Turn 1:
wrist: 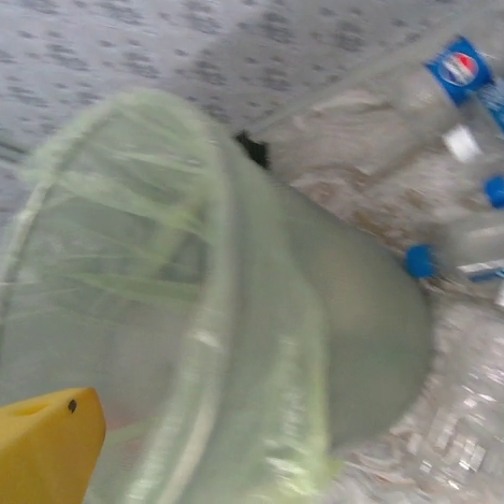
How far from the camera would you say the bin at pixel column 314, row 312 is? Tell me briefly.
Roughly 19.0 cm from the viewpoint.
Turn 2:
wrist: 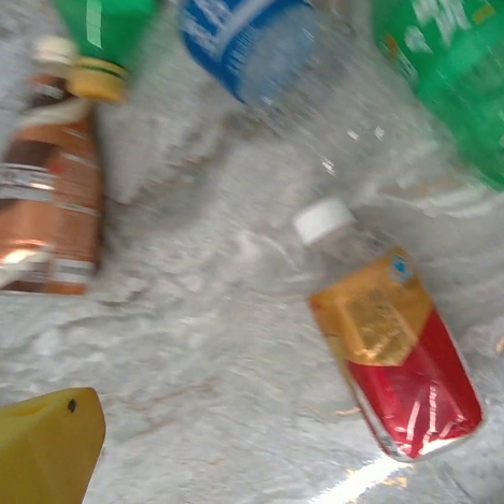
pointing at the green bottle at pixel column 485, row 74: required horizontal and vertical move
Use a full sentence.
Move 8.0 cm to the right and 6.2 cm up to align with the green bottle at pixel column 485, row 74.
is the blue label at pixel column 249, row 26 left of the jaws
yes
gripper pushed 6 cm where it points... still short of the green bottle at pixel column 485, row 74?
yes
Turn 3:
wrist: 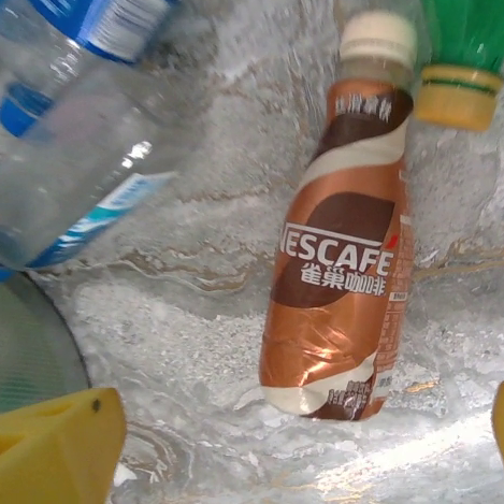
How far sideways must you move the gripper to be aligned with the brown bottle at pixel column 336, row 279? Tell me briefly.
It's 1.1 cm to the right.
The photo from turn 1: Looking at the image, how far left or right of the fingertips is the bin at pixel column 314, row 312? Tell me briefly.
Approximately 0.4 cm to the right.
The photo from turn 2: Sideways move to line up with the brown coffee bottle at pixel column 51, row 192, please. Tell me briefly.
Looks like 14.8 cm to the left.
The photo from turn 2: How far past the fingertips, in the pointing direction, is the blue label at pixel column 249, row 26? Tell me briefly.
Around 15.8 cm forward.
